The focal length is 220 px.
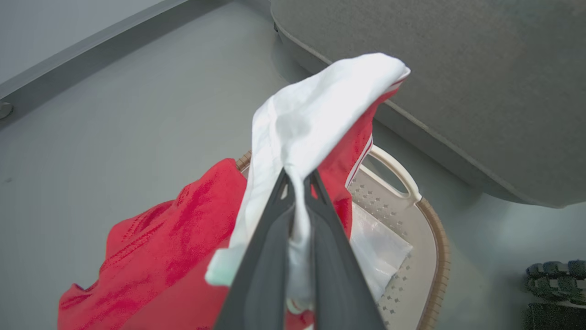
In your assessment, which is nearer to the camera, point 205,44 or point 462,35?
point 462,35

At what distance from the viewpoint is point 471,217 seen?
0.412m

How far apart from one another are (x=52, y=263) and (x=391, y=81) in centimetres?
49.8

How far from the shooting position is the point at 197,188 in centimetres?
20.7

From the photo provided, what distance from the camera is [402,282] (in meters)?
0.244

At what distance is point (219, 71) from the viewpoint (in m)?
0.478

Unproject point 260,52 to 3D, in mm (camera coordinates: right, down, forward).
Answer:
(-77, -284, 511)

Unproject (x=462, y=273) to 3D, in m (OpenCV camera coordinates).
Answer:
(0.295, 0.173, 0.376)

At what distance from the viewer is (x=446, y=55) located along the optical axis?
24.4 cm

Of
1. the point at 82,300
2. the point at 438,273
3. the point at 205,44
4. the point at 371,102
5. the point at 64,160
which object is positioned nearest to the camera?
the point at 371,102

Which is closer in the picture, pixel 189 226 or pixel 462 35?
pixel 189 226

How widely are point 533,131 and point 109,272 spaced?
443mm

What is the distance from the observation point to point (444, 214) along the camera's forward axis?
41.1 centimetres

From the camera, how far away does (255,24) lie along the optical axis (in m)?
0.540

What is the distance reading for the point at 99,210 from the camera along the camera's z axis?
13.70 inches

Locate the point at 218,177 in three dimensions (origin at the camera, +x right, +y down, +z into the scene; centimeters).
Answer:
(-7.5, 0.3, 22.4)

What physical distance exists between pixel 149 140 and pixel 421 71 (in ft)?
1.476

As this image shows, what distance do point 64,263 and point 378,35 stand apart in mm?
552

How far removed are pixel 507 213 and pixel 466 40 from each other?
1.240 ft

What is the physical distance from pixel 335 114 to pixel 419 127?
0.276m

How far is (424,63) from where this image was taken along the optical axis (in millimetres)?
265

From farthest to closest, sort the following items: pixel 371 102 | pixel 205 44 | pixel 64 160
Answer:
1. pixel 205 44
2. pixel 64 160
3. pixel 371 102

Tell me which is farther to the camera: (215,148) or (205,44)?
(205,44)
